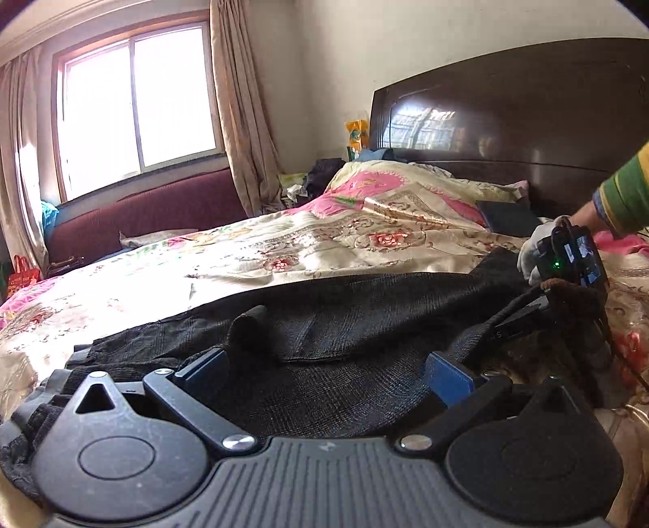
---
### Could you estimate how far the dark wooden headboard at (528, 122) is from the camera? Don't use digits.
Sixty-nine centimetres.

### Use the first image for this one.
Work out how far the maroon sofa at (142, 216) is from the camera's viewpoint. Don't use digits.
One hundred eighty-four centimetres.

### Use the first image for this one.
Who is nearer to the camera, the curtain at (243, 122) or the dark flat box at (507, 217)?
The dark flat box.

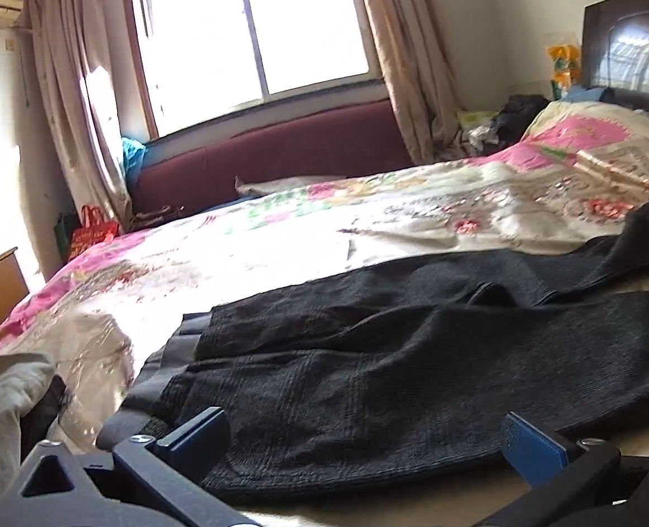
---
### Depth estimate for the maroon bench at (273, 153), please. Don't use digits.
Two hundred twenty-four centimetres.

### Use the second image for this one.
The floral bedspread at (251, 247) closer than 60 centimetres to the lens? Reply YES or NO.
NO.

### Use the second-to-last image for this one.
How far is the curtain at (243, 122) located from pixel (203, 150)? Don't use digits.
Forty-three centimetres.

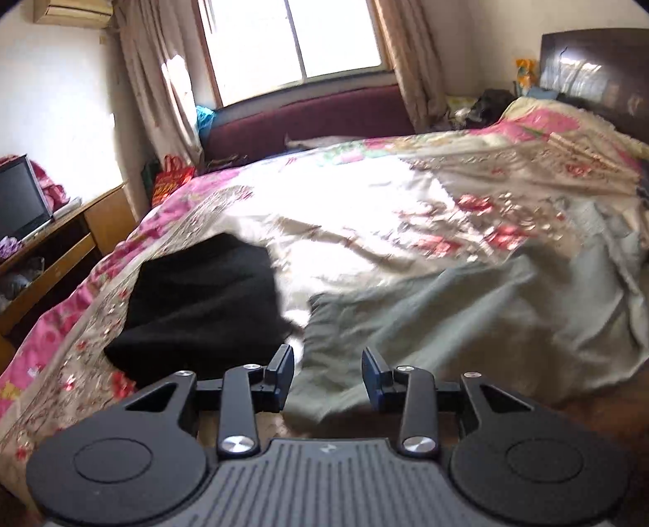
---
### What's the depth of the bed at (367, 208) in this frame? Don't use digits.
Sixty centimetres.

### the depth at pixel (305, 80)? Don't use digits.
Two hundred nineteen centimetres.

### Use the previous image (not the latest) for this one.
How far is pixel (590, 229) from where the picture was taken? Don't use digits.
Fifty-six centimetres.

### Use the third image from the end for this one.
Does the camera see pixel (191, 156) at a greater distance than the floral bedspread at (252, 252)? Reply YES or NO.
YES.

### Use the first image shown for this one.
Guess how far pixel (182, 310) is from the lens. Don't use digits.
Forty-nine centimetres.

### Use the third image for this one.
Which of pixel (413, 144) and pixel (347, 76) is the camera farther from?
Pixel (347, 76).

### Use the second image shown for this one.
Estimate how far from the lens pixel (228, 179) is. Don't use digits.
Two hundred twenty-six centimetres.

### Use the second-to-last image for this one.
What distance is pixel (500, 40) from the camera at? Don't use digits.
Two hundred six centimetres.

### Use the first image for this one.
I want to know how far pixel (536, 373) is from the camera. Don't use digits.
Twenty-three centimetres.

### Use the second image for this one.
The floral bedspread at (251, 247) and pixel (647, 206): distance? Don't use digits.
Seventy-two centimetres.

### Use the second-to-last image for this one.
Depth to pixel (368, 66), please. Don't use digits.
Two hundred twenty-nine centimetres.

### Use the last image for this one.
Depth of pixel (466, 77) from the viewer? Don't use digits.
One hundred ninety-seven centimetres.

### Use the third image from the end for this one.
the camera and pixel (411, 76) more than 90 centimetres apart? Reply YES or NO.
YES.

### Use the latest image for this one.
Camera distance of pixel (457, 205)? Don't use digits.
Fifty-four centimetres.

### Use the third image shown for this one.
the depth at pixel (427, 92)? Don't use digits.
Two hundred three centimetres.

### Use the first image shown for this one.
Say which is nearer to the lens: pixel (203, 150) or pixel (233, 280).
Pixel (233, 280).

